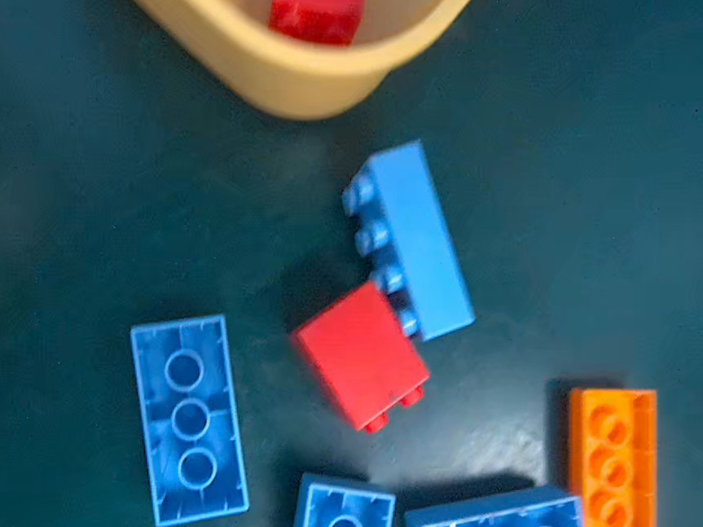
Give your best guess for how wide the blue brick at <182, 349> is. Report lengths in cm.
Looks like 3.3cm.
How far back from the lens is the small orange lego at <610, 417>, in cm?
About 22.4cm from the camera.
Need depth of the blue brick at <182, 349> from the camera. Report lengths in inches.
The camera is 7.5in from the blue brick at <182, 349>.
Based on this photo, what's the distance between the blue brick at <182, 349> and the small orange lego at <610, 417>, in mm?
Estimated: 174mm.
